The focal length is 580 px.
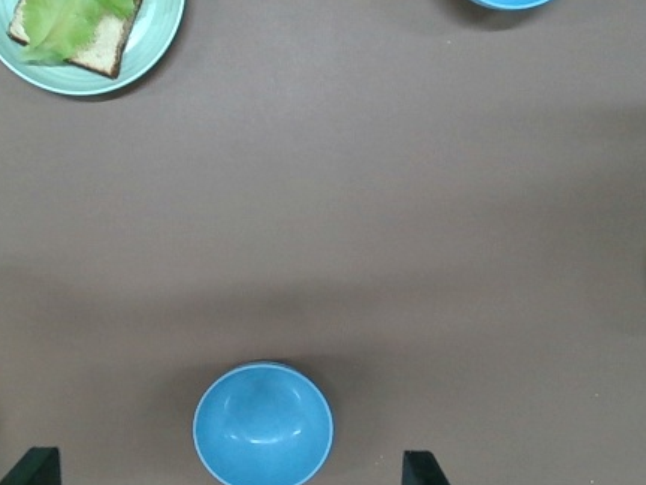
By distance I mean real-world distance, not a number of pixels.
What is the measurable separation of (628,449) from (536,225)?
0.878ft

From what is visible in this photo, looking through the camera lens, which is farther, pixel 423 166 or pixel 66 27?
pixel 423 166

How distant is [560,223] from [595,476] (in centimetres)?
28.0

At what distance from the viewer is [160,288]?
577mm

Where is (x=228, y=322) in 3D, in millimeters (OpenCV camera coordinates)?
(-97, 82, 588)

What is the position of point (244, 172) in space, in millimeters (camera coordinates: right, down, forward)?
(-78, -69, 568)

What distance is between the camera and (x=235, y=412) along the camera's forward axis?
1.930 ft

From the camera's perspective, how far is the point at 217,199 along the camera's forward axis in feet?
1.869

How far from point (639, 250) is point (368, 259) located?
0.276 metres

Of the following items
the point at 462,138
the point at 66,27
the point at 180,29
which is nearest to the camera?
the point at 66,27

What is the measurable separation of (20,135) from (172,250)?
187 mm

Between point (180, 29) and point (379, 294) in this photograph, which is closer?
point (180, 29)

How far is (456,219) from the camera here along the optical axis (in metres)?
0.593

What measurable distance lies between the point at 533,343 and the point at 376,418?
180 millimetres

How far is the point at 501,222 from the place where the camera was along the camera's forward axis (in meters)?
0.598

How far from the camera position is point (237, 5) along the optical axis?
54.6 centimetres

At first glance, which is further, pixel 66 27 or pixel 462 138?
pixel 462 138

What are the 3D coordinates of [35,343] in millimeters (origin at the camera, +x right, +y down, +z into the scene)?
(-298, 105, 574)

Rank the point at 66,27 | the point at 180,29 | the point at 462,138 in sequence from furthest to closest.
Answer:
the point at 462,138 > the point at 180,29 > the point at 66,27

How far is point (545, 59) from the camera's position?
22.78 inches

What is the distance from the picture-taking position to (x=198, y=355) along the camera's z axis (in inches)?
23.24

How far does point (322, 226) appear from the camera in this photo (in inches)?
22.93

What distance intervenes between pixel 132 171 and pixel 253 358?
22.6 centimetres
